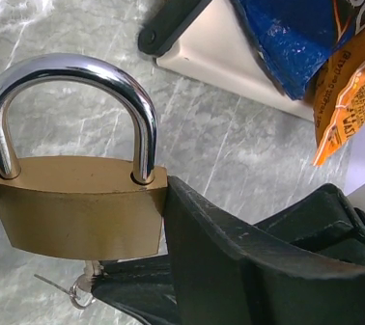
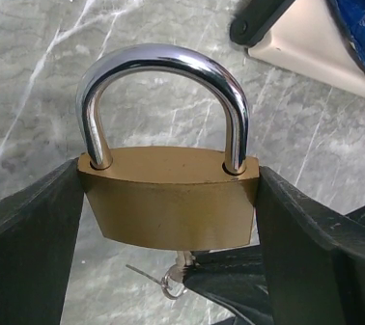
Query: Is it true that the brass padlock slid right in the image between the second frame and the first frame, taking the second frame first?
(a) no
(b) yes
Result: (a)
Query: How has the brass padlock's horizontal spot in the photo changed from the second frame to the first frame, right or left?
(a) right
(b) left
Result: (b)
